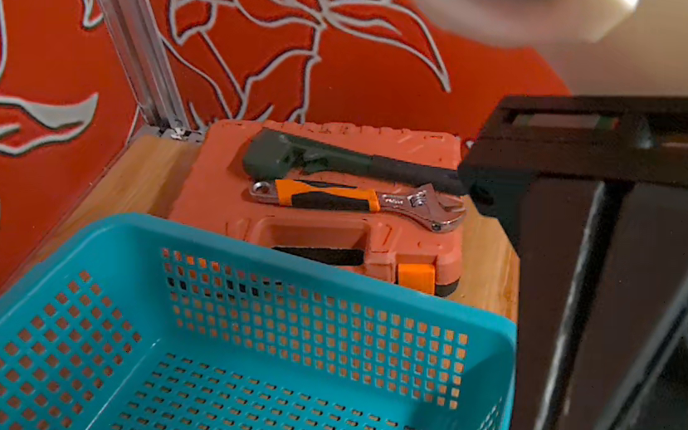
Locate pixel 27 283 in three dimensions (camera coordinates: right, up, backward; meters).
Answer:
(-0.203, -0.046, -0.456)

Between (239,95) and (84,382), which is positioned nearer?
(84,382)

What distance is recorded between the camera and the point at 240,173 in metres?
0.602

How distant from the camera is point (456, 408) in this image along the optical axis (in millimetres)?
449

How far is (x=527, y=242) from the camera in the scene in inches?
4.73

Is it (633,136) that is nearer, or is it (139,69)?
(633,136)

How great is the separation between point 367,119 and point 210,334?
332mm

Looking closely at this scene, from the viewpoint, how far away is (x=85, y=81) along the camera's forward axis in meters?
0.701

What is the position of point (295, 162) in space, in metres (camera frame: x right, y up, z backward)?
(-0.040, 0.048, -0.596)

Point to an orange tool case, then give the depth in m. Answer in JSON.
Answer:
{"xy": [216, 194], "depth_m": 0.584}

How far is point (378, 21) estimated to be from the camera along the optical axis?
652 mm

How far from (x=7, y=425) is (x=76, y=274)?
0.331 feet

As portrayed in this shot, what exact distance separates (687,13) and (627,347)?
0.191ft

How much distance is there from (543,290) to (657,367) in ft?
0.090

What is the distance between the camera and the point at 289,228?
0.555 m

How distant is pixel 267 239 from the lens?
1.833ft

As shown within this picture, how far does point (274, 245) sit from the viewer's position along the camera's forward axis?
567 millimetres

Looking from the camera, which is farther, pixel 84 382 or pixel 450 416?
pixel 84 382
